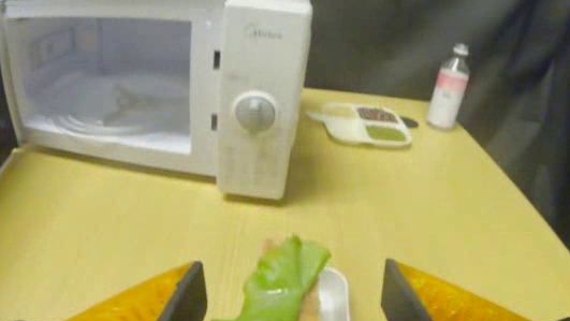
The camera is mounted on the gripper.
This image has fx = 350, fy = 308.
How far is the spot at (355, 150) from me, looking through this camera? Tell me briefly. About 57.4 centimeters from the camera.
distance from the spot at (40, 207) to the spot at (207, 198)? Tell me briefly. Approximately 22.5 centimeters.
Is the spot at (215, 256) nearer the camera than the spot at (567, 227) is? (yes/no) Yes.
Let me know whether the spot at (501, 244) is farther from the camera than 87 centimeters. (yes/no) No.
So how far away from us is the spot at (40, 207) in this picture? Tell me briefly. The camera is 35.3 centimeters from the spot at (40, 207).
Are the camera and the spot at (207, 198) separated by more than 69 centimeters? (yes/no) No.
